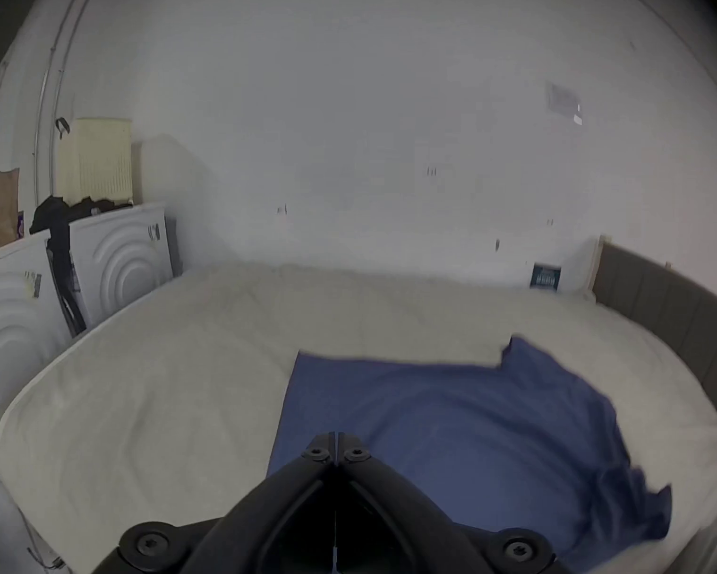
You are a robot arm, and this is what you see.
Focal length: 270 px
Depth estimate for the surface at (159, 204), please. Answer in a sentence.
It's about 39.8 inches away.
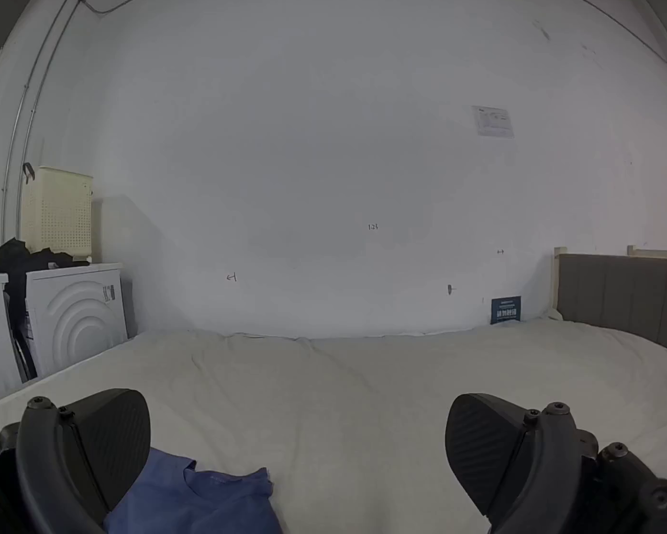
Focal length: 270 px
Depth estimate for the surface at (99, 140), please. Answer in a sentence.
It's about 45.9 inches away.
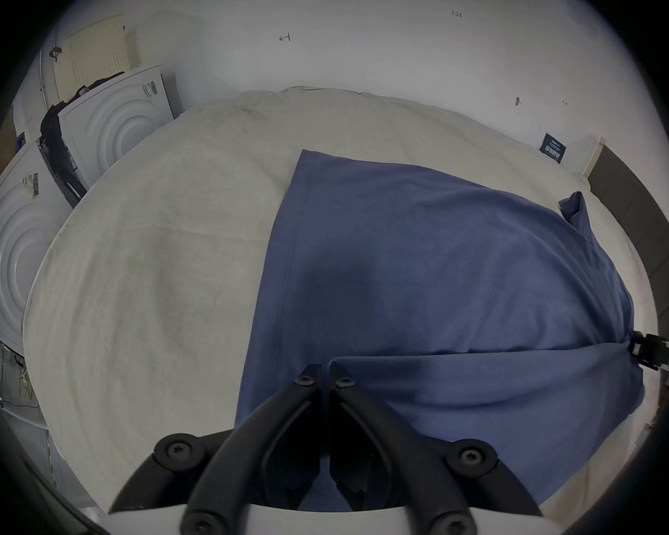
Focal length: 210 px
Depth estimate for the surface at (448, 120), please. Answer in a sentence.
It's about 17.4 inches away.
